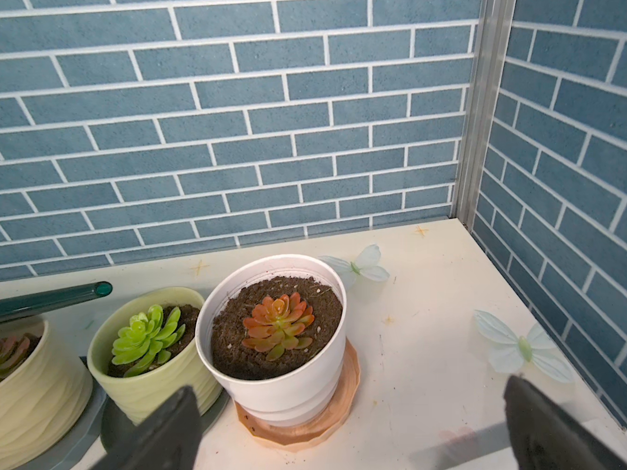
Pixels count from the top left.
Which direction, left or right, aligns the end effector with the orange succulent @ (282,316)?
left
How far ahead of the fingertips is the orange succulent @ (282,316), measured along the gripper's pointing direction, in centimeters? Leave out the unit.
15.1
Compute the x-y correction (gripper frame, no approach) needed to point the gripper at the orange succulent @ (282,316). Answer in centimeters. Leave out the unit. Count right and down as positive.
(-5.7, 11.3)
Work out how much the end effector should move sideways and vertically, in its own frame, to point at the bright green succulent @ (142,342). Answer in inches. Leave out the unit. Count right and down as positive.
(-7.4, 5.4)
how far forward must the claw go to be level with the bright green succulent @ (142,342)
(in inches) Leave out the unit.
5.7
